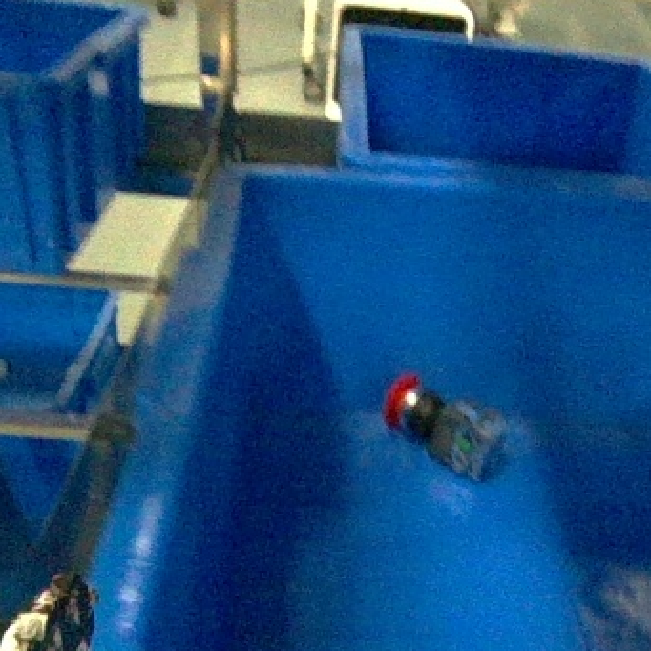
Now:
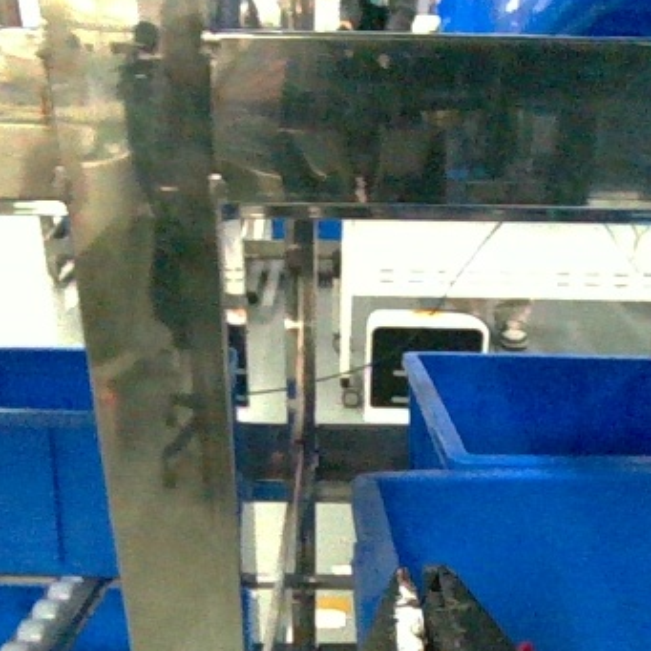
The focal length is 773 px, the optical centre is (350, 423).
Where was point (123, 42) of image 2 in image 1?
out of view
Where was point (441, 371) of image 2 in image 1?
[388, 52]
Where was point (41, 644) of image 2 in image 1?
out of view
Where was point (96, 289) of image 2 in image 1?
out of view
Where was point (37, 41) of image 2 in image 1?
out of view
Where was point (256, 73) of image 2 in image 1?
out of view
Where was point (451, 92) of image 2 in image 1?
out of view
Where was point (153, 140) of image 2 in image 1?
out of view
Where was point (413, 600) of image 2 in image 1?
on the gripper
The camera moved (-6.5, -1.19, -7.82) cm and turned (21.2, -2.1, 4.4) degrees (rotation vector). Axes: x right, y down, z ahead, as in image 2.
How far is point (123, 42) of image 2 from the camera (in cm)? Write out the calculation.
In image 1: out of view, so can't triangulate
Depth ≈ 16.1 cm
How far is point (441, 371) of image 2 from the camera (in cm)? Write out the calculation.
In image 1: (388, 52)
Lens distortion: small
Without the rotation = (388, 52) rotated by (-21.2, 2.1, -4.4) degrees = (396, 360)
Shift in x = 396 - 441 = -45 px
Pixels from centre = 396 - 350 = 46 px
Depth = (focal length · move right - pixels from centre · move ahead) / shift = (773 · (-6.5) - 46 · (-7.82)) / (-45) = (-5024.5 - (-359.72)) / (-45) = -4664.78 / (-45) = 103.7 cm
